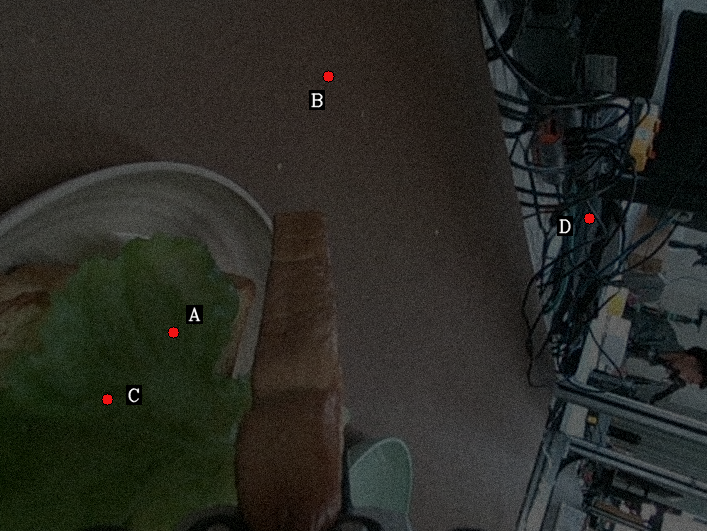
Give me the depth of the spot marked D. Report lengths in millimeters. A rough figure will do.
1030
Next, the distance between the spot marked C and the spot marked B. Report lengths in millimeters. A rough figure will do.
209
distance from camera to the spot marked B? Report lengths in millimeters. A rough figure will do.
332
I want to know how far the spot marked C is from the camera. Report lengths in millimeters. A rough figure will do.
188
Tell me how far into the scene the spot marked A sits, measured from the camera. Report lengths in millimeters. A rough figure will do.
202
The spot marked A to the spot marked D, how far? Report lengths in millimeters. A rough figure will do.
941
